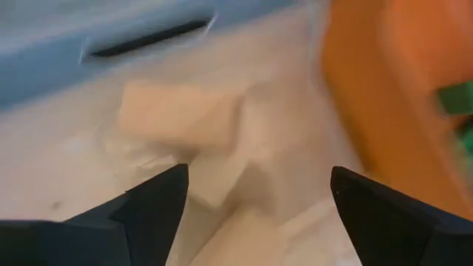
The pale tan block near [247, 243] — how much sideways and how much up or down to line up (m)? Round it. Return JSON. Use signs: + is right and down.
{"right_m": -0.01, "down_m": 0.05}
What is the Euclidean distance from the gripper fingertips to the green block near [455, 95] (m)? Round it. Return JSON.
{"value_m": 0.18}
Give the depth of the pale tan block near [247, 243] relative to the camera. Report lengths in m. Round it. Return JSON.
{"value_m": 0.14}
